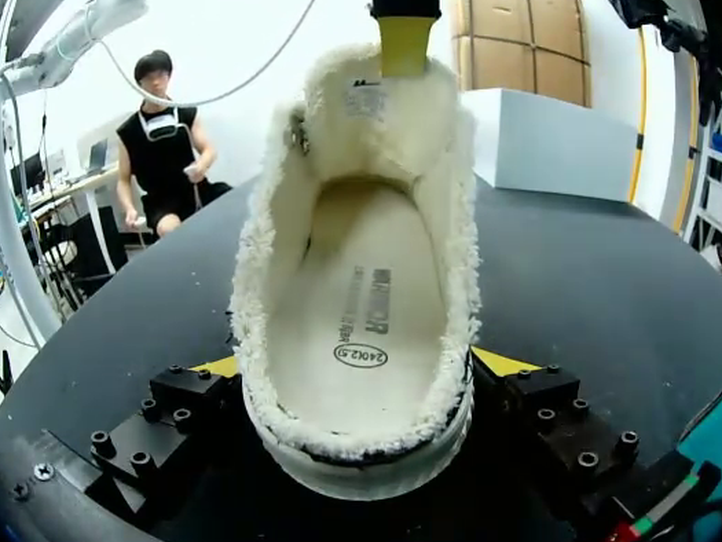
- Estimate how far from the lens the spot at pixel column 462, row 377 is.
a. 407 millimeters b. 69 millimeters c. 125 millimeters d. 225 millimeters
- b. 69 millimeters
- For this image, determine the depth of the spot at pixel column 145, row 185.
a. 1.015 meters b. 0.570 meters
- a. 1.015 meters
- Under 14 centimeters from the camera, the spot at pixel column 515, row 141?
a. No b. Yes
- a. No
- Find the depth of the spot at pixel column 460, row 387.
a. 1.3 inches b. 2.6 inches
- b. 2.6 inches
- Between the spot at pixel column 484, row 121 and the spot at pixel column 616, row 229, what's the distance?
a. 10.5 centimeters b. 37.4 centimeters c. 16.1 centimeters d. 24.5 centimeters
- d. 24.5 centimeters
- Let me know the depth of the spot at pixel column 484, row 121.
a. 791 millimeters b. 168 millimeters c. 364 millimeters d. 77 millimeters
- c. 364 millimeters
